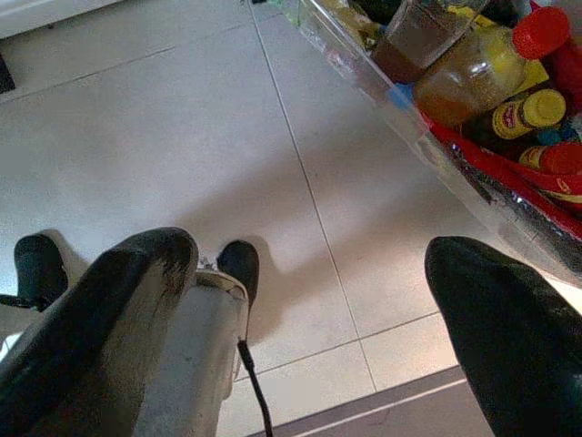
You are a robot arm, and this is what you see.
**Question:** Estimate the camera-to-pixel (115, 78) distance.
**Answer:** around 61.0 centimetres

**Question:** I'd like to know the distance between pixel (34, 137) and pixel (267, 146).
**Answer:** around 39.4 centimetres

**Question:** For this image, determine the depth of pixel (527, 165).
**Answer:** around 32.5 centimetres

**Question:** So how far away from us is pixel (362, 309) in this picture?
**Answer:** around 65.4 centimetres

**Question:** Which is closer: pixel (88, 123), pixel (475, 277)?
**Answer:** pixel (475, 277)

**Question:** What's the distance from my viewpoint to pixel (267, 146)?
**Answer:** around 63.1 centimetres

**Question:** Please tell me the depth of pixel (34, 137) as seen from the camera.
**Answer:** around 61.6 centimetres

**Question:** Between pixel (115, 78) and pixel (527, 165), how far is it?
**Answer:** around 60.7 centimetres

